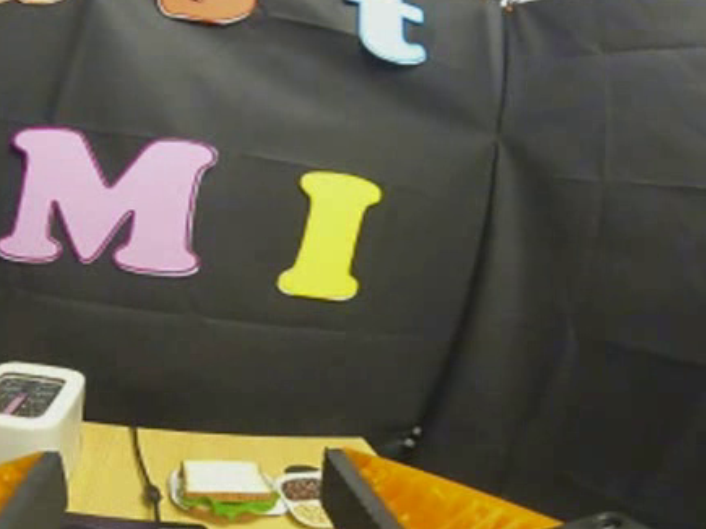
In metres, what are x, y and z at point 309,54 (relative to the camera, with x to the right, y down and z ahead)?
(-0.057, -0.489, 0.925)

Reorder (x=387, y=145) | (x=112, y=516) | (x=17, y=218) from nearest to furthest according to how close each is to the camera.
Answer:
(x=112, y=516) → (x=17, y=218) → (x=387, y=145)

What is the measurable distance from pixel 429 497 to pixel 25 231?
87.5 centimetres

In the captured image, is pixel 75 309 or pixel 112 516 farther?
pixel 75 309

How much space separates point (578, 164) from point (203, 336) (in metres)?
0.90

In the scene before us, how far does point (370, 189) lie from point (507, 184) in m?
0.36

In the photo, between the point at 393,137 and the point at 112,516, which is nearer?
the point at 112,516

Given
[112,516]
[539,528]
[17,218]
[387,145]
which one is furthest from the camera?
[387,145]

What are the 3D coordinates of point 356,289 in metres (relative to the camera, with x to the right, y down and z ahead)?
(0.007, 0.056, 0.988)

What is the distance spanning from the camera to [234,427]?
3.005 ft

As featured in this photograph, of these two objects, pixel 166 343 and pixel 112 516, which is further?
pixel 166 343

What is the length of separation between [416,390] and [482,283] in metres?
0.31

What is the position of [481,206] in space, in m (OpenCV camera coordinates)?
(0.307, -0.149, 1.099)

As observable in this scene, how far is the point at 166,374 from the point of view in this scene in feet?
2.81

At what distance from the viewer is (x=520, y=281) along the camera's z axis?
1.04 m

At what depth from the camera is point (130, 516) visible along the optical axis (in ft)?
1.45

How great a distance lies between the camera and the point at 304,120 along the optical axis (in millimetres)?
926

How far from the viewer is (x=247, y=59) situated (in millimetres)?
877

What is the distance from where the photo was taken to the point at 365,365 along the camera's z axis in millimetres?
1013

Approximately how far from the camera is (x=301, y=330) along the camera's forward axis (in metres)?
0.95

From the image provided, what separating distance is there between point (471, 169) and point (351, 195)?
12.61 inches

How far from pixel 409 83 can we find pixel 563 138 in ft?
1.25

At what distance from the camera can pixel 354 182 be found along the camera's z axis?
0.97 m
